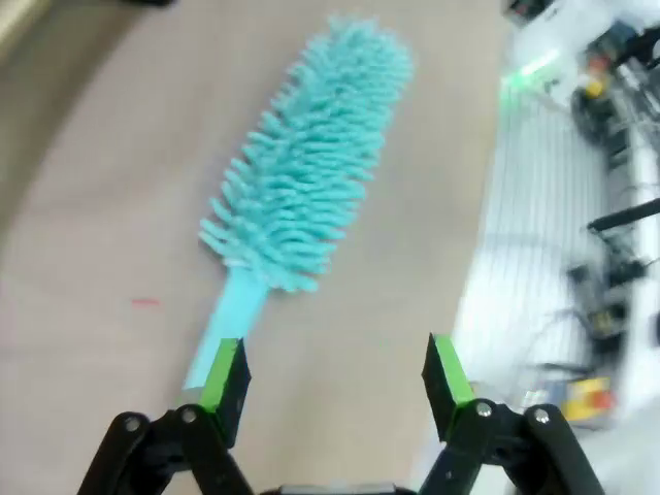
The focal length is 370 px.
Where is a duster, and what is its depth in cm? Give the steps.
Pixel: (304, 164)
Edges: (224, 175), (340, 238)
Size in the image = √((340 - 224)² + (238 - 175)²) = 132 px
Actual size ≈ 12.0 cm
Depth = focal length · actual size / size in the image = 370 · 12.0 / 132 = 33.6 cm
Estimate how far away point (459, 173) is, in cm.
40.7
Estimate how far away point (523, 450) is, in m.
0.084
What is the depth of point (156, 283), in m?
0.288
